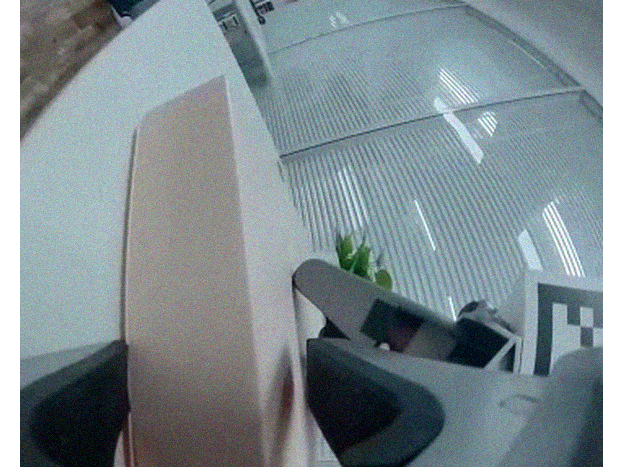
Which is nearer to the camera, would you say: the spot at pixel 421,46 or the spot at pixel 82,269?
the spot at pixel 82,269
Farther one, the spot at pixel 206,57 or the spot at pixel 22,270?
the spot at pixel 206,57
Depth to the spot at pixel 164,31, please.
roughly 17.3 cm
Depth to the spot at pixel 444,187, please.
roughly 85.1 cm
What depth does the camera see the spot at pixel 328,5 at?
roughly 184.2 cm
